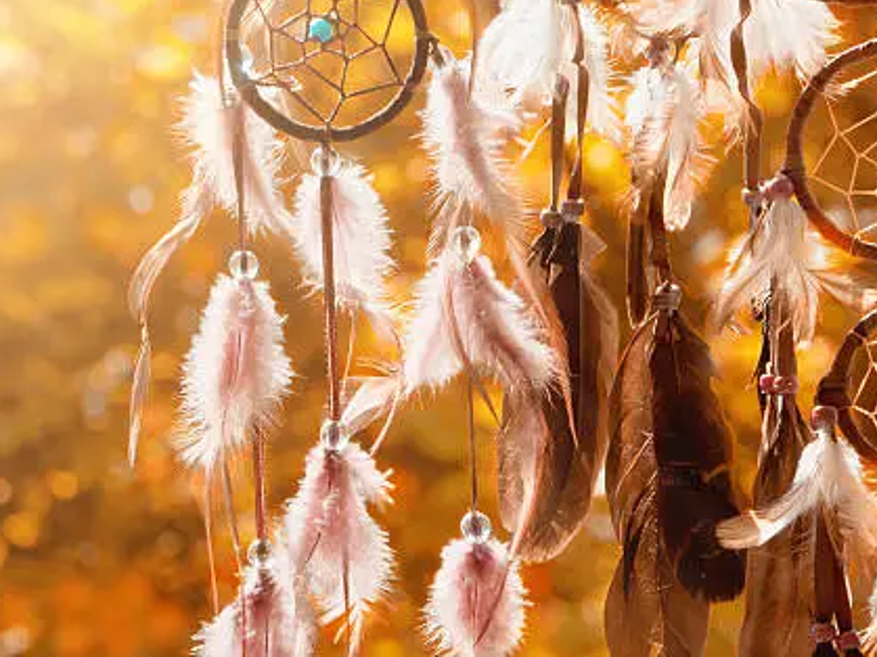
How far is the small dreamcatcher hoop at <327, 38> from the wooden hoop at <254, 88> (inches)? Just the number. 1.1
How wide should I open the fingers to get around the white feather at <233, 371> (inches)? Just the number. 1.3
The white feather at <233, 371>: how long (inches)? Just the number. 2.5
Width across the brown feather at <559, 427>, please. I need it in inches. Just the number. 1.3
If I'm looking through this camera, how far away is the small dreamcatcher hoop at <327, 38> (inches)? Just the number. 29.3
